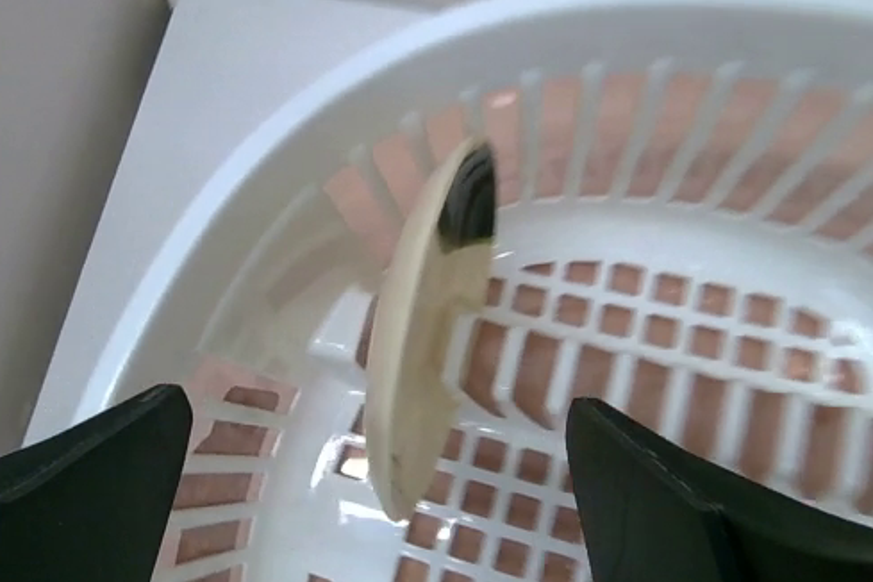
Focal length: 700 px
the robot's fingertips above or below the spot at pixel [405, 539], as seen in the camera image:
above
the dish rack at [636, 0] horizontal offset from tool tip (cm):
7.6 right
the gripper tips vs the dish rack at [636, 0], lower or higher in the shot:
lower
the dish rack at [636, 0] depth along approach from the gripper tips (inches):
5.1
